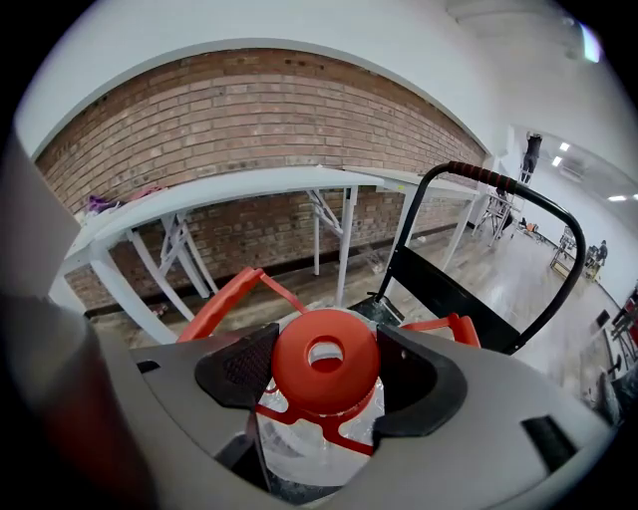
### distance camera point 458,233
(A) 925 millimetres (B) 5180 millimetres (C) 1643 millimetres (D) 2917 millimetres
(A)

### Point 367,227 is how far from point 458,233?
(A) 1552 millimetres (B) 732 millimetres
(B)

### What's the spatial distance between point 383,312 and point 298,327?
(A) 361 millimetres (B) 193 millimetres (C) 1263 millimetres (D) 675 millimetres
(D)

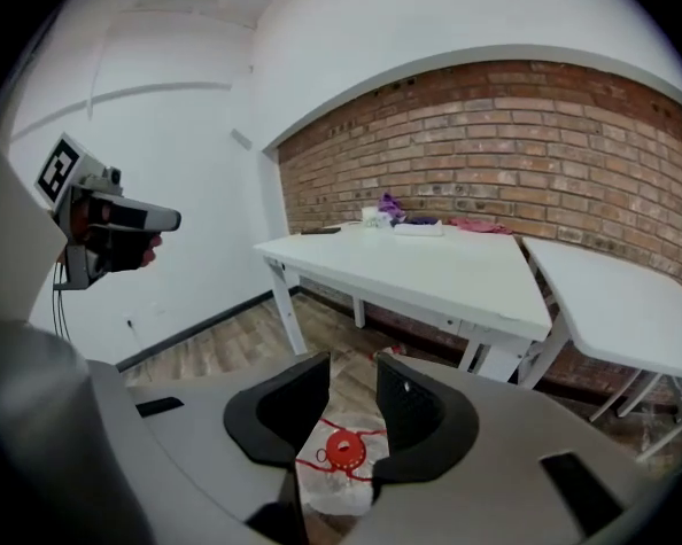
### distance camera point 335,184
(A) 2596 millimetres (B) 1611 millimetres (C) 621 millimetres (D) 1000 millimetres
(D)

### Point 335,184 is how far from point 215,149?
(A) 4533 millimetres (B) 1078 millimetres (C) 2211 millimetres (D) 526 millimetres
(B)

### What's the spatial distance between point 347,410 and point 345,297?
(A) 1541 millimetres (B) 785 millimetres (C) 5937 millimetres (D) 3024 millimetres
(B)

